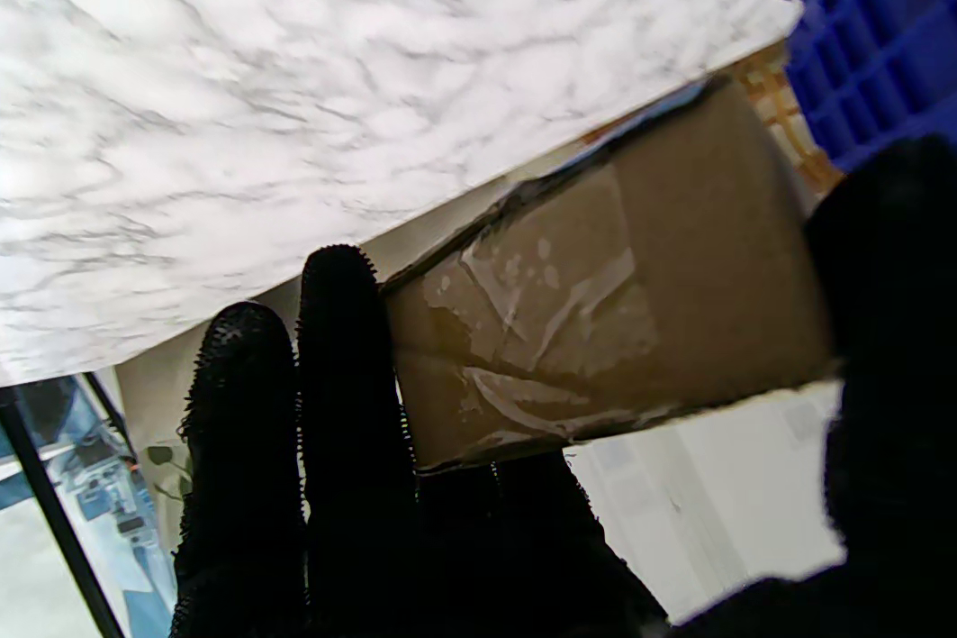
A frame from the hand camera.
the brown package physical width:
43 mm
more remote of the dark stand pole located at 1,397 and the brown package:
the dark stand pole
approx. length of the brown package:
73 mm
